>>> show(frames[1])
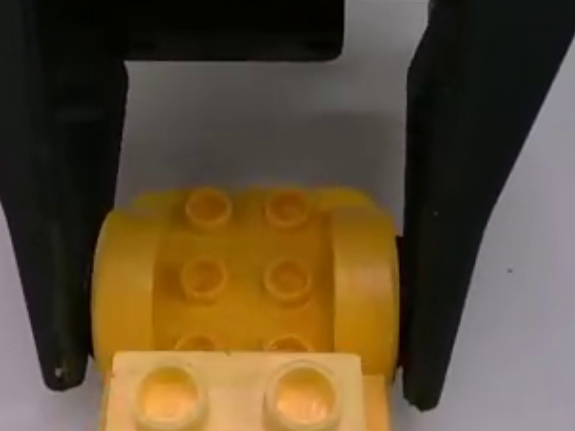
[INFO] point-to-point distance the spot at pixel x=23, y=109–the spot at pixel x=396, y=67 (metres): 0.115
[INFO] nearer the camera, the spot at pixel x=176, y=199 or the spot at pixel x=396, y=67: spot at pixel x=176, y=199
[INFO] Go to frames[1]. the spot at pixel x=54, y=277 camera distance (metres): 0.125
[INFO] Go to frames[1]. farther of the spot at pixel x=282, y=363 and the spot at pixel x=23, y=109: spot at pixel x=23, y=109
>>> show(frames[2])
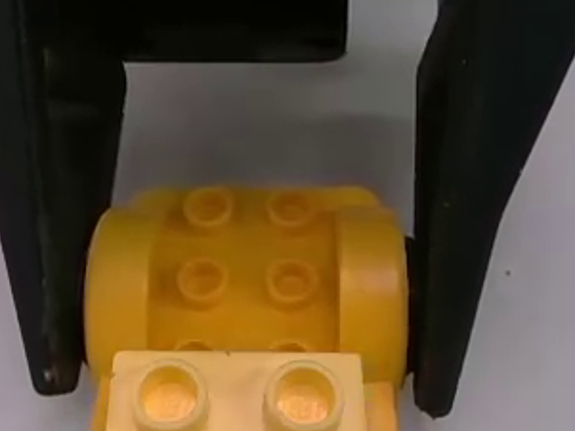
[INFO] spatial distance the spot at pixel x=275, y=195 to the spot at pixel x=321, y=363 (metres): 0.039
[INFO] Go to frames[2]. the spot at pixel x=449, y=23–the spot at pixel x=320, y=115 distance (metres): 0.072
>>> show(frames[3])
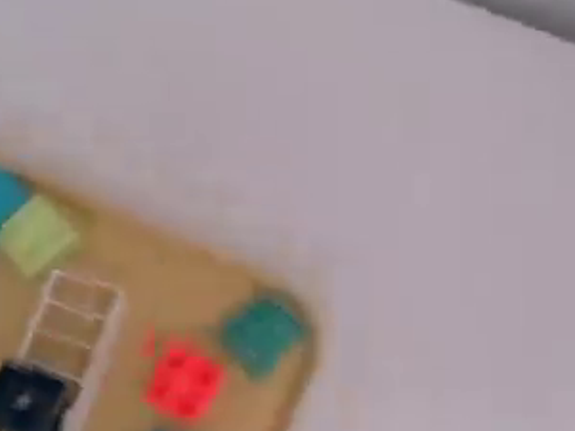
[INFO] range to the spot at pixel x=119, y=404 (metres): 0.370
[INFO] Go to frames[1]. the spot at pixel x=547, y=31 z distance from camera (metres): 0.111
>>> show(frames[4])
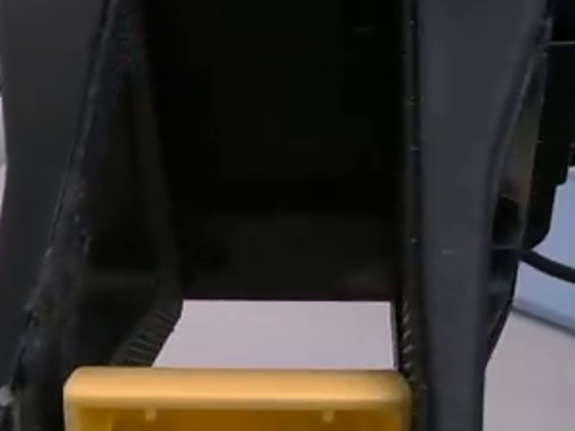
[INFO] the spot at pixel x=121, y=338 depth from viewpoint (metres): 0.106
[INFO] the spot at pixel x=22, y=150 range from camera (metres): 0.084
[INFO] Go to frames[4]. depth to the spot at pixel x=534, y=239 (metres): 0.146
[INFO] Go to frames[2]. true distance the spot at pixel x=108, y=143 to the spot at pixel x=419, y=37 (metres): 0.098
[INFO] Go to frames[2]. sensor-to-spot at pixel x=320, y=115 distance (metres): 0.192
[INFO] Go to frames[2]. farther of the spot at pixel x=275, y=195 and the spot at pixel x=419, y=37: spot at pixel x=419, y=37
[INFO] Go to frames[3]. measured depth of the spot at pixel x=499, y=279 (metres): 0.395
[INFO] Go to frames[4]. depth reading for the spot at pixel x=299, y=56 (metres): 0.120
